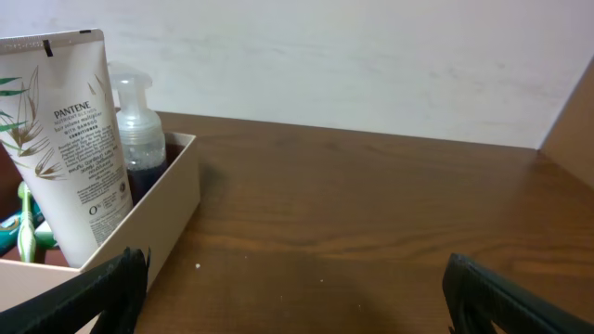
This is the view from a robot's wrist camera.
- hand-frame displacement to the white tube (inches; use signs: + is right and down and forward): -5.3, -0.8, 3.7
